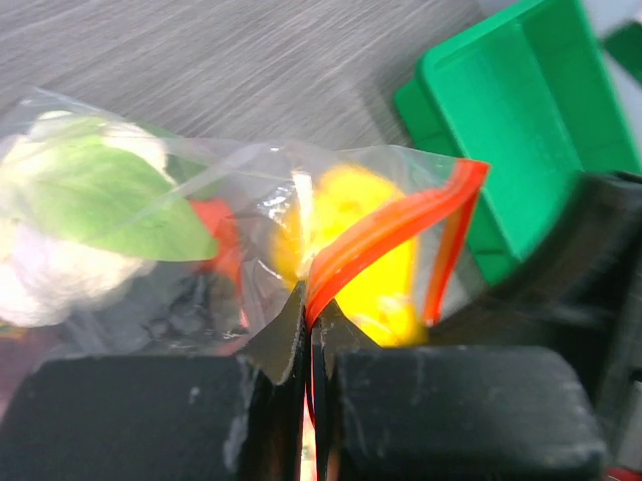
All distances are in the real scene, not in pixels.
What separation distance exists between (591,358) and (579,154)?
459mm

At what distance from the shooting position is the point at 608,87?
42.1 centimetres

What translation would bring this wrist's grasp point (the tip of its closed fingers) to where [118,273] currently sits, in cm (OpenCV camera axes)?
(-11.8, 0.0, 8.4)

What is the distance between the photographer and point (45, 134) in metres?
0.24

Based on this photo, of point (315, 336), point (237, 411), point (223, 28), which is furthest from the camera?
point (223, 28)

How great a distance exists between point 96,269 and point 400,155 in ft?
0.84

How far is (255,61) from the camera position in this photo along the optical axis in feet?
1.00

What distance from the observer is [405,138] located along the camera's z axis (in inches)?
14.50

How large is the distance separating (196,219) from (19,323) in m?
0.11

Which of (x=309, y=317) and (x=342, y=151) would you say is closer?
(x=309, y=317)

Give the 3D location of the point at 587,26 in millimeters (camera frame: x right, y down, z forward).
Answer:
(276, -225, 406)

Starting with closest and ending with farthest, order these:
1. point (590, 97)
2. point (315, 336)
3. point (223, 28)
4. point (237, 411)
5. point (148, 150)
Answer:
point (237, 411) → point (315, 336) → point (148, 150) → point (223, 28) → point (590, 97)

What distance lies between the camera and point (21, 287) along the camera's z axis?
21.4 centimetres

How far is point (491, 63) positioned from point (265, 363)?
1.492ft

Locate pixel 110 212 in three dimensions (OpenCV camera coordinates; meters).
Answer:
(-0.128, -0.018, 0.237)

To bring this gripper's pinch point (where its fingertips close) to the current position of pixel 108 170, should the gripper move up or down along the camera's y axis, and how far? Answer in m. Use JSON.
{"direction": "up", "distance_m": 0.063}

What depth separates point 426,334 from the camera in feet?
0.50

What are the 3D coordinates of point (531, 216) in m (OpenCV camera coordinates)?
(0.236, -0.029, 0.442)

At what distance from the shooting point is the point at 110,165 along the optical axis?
247 millimetres

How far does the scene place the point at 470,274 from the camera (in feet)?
1.30

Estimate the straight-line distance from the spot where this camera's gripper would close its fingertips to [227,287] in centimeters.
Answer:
11.8

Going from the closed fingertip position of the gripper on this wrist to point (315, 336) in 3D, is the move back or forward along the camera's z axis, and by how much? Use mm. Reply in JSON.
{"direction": "back", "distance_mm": 55}

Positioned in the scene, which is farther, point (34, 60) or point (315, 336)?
point (34, 60)

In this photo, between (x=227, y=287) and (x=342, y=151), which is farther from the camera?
(x=342, y=151)

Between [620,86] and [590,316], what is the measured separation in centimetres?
45.3

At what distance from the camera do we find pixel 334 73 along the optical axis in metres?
0.34

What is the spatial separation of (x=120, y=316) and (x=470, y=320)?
0.662ft
